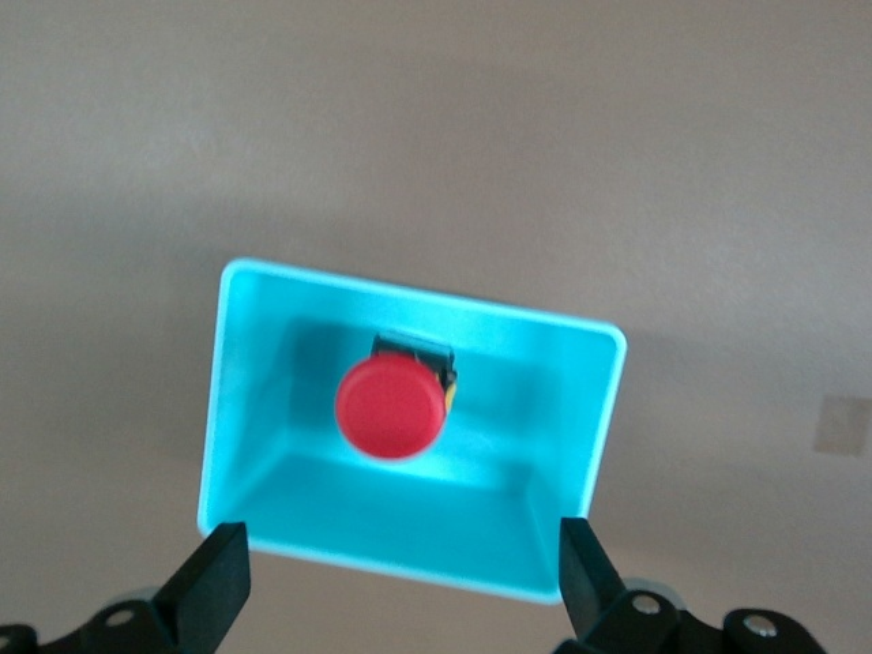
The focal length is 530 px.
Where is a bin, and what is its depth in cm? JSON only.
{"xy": [409, 525], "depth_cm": 22.8}
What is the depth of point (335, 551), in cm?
20.4
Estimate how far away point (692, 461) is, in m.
0.26
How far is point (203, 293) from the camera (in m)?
0.26
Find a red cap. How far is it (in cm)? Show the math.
Position in the image: (391, 406)
Edge pixels: (335, 405), (446, 405)
Size in the image = 446 − 335 = 111 px
Physical size ≈ 3.8 cm
Depth = focal length × physical size / size in the image = 530 × 3.8 / 111 = 18.1 cm
